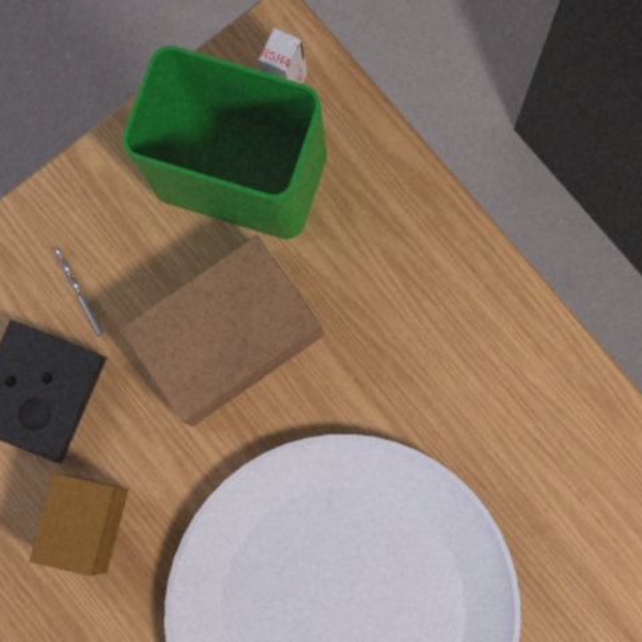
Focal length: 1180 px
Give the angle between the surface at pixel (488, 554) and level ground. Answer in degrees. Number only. 25
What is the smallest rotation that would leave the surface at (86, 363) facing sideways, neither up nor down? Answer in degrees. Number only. 90
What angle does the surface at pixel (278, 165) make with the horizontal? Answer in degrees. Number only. 0
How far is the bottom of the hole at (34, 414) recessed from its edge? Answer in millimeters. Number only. 5
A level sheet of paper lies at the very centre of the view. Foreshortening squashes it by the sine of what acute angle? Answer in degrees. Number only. 80
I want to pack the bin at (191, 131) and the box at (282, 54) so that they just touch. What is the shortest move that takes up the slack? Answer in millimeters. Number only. 16
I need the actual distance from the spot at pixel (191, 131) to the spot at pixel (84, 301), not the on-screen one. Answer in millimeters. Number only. 122
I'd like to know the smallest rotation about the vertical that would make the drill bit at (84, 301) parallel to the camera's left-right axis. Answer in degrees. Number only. 62
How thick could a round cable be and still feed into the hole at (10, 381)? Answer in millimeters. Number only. 7
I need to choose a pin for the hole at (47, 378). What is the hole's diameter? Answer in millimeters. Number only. 7
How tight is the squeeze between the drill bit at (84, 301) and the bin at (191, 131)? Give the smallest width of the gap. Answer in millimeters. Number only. 65
